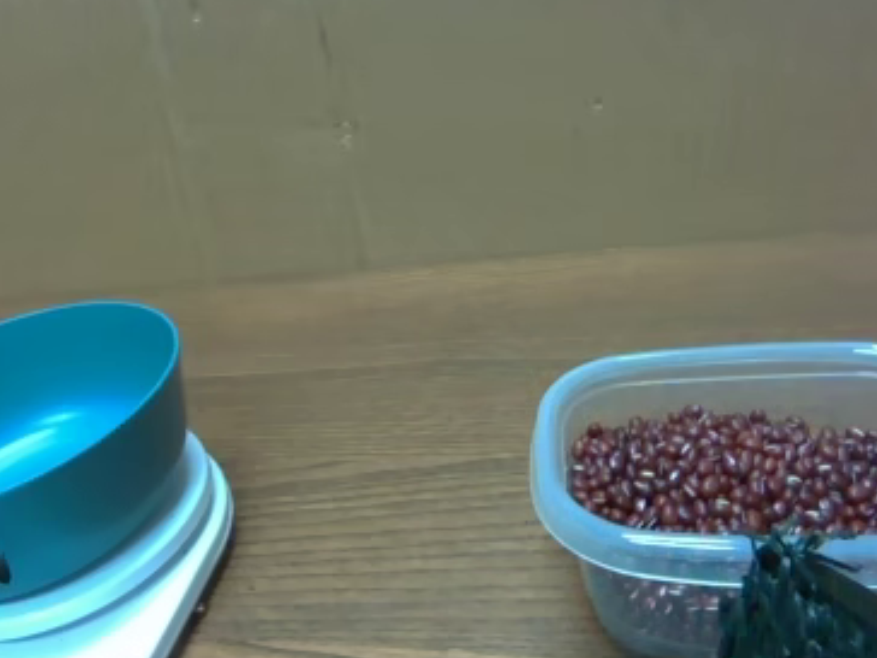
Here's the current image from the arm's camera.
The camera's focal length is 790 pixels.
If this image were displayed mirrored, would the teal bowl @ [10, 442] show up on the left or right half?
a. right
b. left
a
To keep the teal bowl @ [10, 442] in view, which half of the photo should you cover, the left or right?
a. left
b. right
b
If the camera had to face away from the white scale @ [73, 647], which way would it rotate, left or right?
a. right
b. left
a
